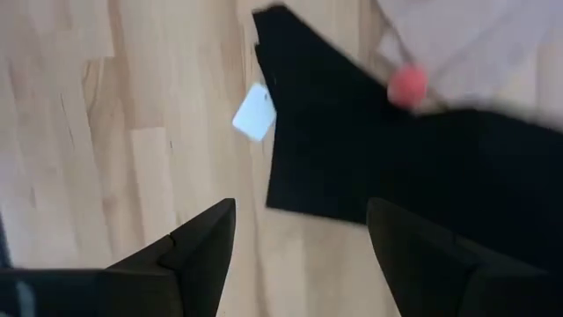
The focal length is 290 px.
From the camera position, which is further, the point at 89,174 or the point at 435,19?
the point at 89,174

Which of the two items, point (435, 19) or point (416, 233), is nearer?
point (416, 233)

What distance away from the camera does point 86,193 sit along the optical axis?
0.337 m

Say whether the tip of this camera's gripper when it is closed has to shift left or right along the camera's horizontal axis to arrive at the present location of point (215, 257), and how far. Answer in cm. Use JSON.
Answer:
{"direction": "left", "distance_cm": 2.8}

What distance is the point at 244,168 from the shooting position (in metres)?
0.298

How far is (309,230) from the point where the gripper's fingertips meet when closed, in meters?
0.199

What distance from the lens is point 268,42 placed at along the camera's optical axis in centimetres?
27.1

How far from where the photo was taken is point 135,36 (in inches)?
11.73

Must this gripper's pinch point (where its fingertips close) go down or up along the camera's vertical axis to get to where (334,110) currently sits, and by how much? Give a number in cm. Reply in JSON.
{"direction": "up", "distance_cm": 6.6}

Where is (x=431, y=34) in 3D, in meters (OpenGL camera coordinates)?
(0.132, 0.110, -0.246)

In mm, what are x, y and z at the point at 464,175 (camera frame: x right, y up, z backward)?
(161, -12, -246)

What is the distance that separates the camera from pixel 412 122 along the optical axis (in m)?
0.254

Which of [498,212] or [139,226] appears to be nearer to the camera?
[498,212]

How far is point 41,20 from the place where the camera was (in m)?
0.314

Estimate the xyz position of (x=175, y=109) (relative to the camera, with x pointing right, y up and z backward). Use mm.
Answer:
(-110, 55, -302)

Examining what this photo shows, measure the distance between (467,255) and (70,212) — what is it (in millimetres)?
410

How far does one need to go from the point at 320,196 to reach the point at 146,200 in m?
0.196

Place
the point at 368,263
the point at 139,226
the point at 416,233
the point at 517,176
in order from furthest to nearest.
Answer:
the point at 139,226
the point at 368,263
the point at 517,176
the point at 416,233

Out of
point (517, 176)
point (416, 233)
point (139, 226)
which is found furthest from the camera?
point (139, 226)

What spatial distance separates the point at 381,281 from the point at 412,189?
107 mm

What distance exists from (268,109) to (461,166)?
0.593ft

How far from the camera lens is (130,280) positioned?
4.2cm

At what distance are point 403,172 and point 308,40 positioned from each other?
149mm

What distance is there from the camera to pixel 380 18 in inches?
10.02

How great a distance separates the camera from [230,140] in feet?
0.973

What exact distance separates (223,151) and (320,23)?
0.510 ft

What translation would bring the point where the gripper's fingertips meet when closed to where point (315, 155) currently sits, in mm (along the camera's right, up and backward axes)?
(25, 24, -172)
